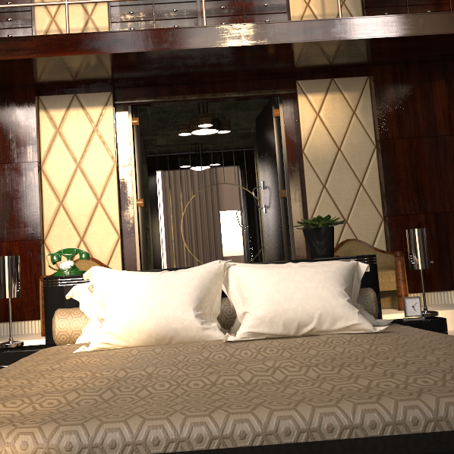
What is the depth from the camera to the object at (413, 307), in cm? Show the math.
Opposite edges: (415, 296), (415, 320)
Real size across the view: about 10.4 cm
Apparent size = 320 - 296 = 24 px
Focal length: about 670 px
Distance from the camera = focal length * real size / apparent size = 670 * 10.4 / 24 = 290.3 cm
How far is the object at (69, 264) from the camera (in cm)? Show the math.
Opposite edges: (49, 258), (90, 258)
Real size across the view: about 19.1 cm
Apparent size = 90 - 49 = 41 px
Distance from the camera = focal length * real size / apparent size = 670 * 19.1 / 41 = 312.1 cm
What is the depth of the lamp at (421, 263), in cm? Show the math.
Opposite edges: (417, 228), (427, 317)
Real size across the view: about 40.0 cm
Apparent size = sqrt((427 - 417)^2 + (317 - 228)^2) = 90 px
Distance from the camera = focal length * real size / apparent size = 670 * 40.0 / 90 = 297.8 cm
